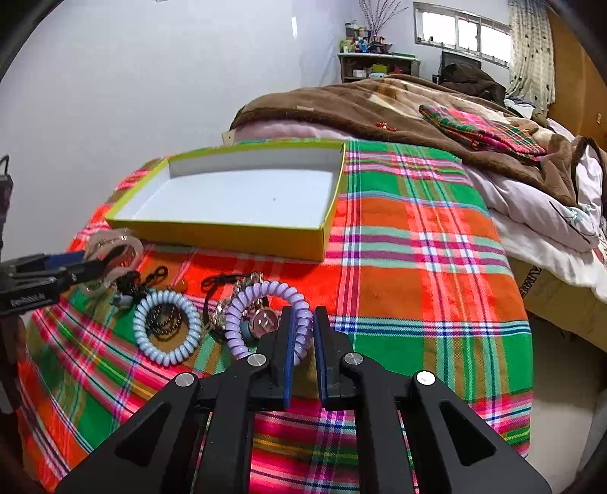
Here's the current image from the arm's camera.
Q: I need to know: is point (464, 118) nearer the camera than point (297, 350) is? Write 1 for yes and 0 for no.
A: 0
Q: What's the straight distance from point (464, 118) over to point (407, 153)? Answer in centimeters. Number only.
A: 52.3
Q: how far away is point (355, 292) from the camera in this shot
Answer in centimeters. Number only.
A: 15.2
